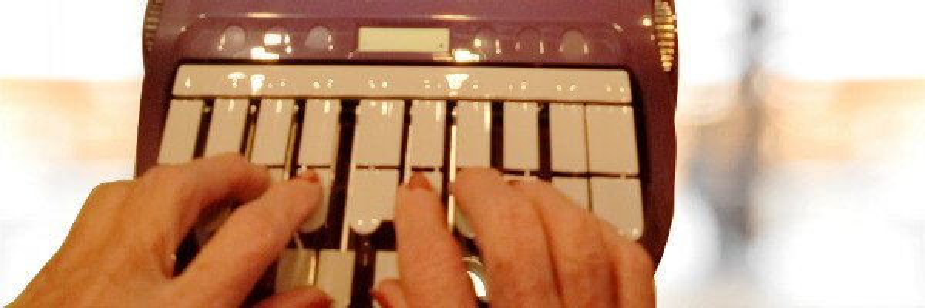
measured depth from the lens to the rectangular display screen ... 58.8 centimeters
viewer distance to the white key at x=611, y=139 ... 55.7 centimeters
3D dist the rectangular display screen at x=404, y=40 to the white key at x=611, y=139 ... 9.8 centimeters
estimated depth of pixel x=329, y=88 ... 57.1 centimeters
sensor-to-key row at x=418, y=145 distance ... 55.2 centimeters
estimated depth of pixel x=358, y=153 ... 54.9 centimeters
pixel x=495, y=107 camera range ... 56.9 centimeters
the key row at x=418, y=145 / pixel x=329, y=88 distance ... 4.7 centimeters
